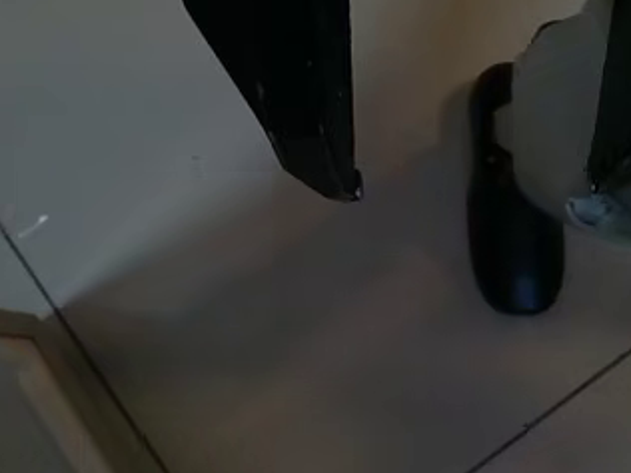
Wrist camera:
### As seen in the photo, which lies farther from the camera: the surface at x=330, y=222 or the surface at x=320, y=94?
the surface at x=330, y=222

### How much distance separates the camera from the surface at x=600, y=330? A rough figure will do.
599 millimeters

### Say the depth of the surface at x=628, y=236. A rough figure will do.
292 millimeters

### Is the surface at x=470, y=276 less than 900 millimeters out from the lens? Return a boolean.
true

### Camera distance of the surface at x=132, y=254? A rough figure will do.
650 millimeters

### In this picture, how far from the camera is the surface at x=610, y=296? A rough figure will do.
604 millimeters

